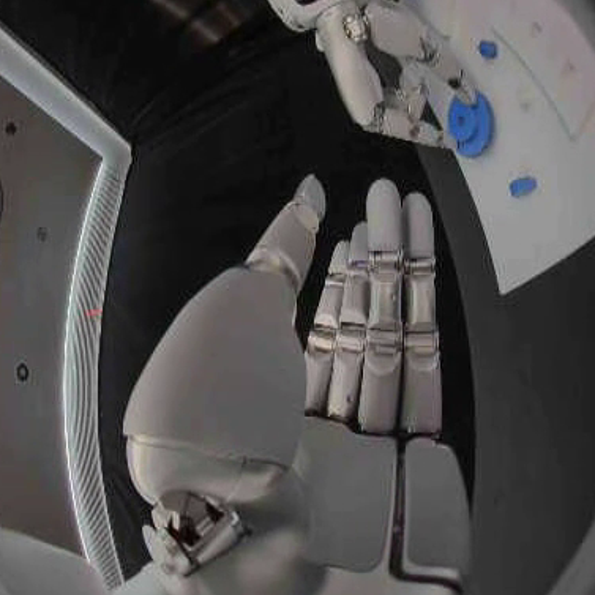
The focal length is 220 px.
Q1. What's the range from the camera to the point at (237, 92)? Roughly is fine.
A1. 94cm.

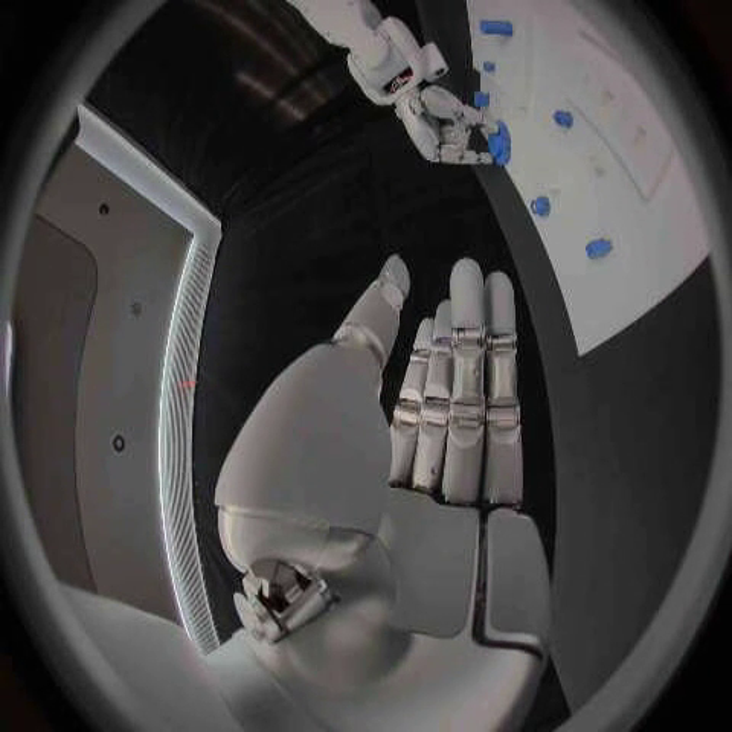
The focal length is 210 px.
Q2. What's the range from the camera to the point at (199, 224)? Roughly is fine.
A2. 112cm.

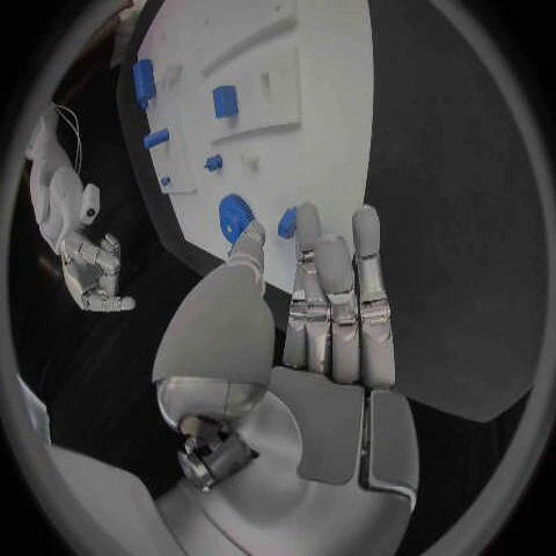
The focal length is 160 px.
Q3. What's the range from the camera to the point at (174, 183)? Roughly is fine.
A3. 22cm.

